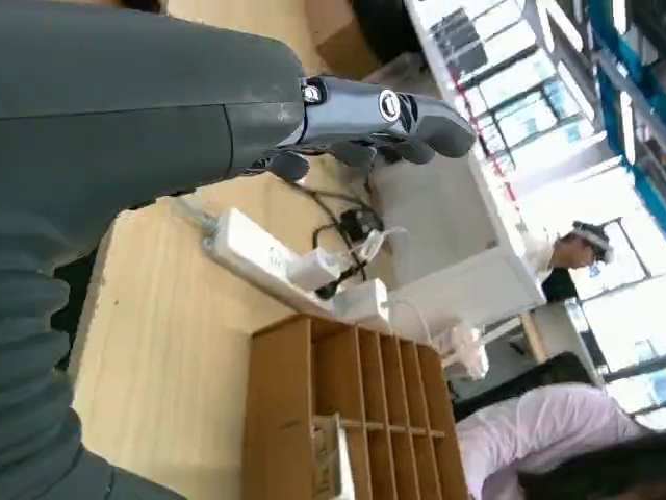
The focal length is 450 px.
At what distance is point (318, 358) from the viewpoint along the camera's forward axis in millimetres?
450

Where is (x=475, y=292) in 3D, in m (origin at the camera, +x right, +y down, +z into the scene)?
(0.226, 0.067, 0.693)

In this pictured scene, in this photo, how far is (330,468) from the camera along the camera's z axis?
1.141ft

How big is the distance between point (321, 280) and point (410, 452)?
198 mm

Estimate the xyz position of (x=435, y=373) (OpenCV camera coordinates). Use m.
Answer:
(0.113, 0.136, 0.481)

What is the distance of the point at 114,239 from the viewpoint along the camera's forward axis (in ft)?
1.14

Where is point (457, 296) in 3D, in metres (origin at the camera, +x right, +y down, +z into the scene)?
(0.199, 0.074, 0.697)

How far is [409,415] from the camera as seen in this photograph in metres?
0.44

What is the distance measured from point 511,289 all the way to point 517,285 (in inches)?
0.43

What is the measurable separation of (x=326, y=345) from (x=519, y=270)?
0.36 meters

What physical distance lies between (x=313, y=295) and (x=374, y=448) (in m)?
0.19

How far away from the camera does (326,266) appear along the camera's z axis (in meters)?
0.49

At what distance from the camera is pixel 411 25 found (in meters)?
1.06

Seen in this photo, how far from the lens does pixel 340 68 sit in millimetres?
1127

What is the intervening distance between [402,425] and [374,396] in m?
0.04

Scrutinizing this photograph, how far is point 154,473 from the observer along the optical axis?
29.9 centimetres

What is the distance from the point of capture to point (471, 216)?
2.443 feet
